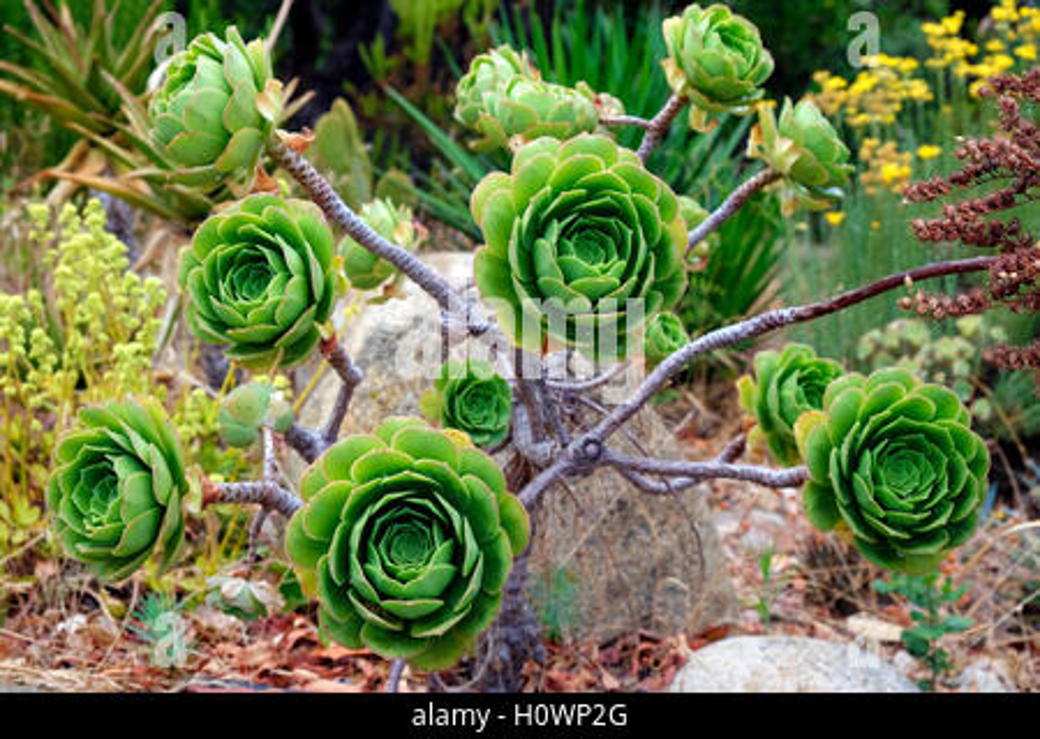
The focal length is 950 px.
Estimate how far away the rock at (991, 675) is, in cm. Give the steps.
Edges: (957, 688), (1017, 688)
Real size: about 10.3 cm
Size in the image = 1017 - 957 = 60 px
Depth = focal length * real size / size in the image = 950 * 10.3 / 60 = 163.1 cm
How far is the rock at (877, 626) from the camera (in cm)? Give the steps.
Edges: (845, 621), (901, 636)
Real size: about 11.2 cm
Size in the image = sqrt((901 - 845)^2 + (636 - 621)^2) = 58 px
Depth = focal length * real size / size in the image = 950 * 11.2 / 58 = 183.4 cm
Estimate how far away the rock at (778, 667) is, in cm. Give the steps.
Edges: (668, 687), (919, 689)
Real size: about 37.4 cm
Size in the image = sqrt((919 - 668)^2 + (689 - 687)^2) = 251 px
Depth = focal length * real size / size in the image = 950 * 37.4 / 251 = 141.6 cm
